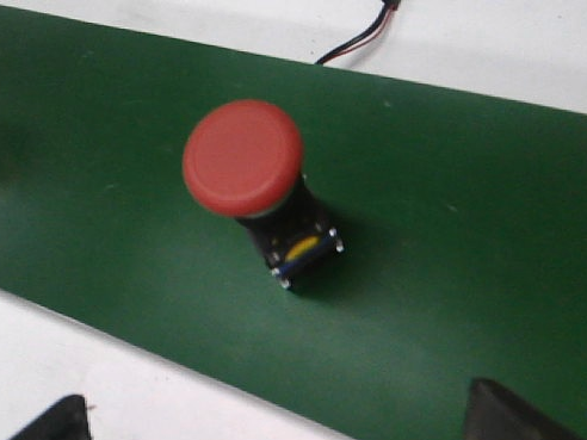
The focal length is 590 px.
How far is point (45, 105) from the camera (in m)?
0.305
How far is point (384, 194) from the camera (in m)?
0.241
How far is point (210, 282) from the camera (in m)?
0.249
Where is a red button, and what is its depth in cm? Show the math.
Pixel: (242, 157)
Edge pixels: (184, 158), (301, 158)
Span in pixels = 301 - 184 = 117 px
True span ≈ 3.6 cm
Depth = focal length · true span / span in pixels = 590 · 3.6 / 117 = 18.2 cm
